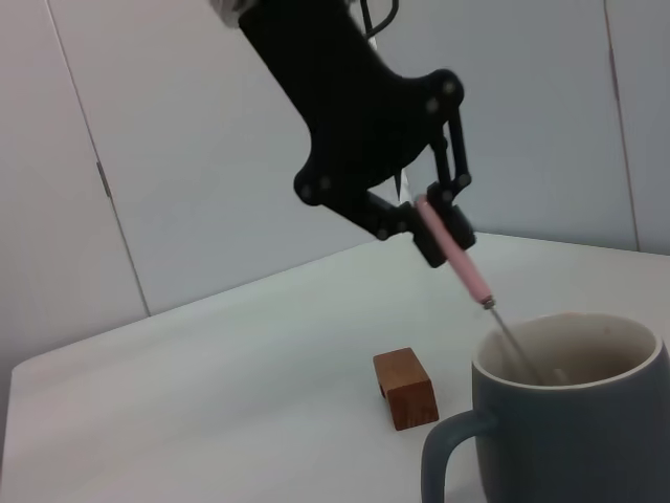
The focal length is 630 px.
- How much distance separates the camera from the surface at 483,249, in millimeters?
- Seen from the camera, the surface at 483,249 lies at a depth of 811 mm.
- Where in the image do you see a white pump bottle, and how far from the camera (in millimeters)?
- I can't see the white pump bottle here.
